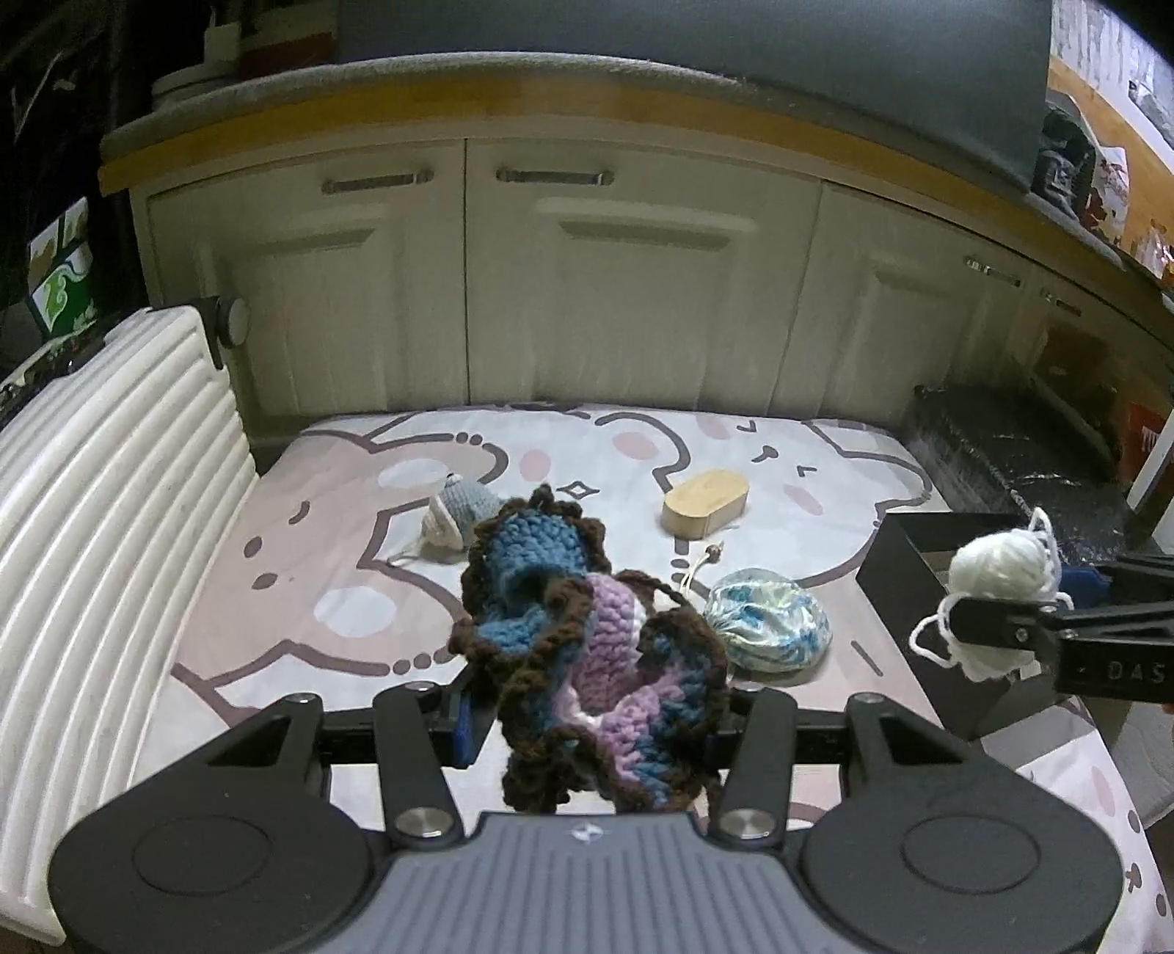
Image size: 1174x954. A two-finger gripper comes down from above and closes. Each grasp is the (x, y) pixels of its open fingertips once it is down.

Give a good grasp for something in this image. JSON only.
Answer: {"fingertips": [[681, 474], [751, 530]]}

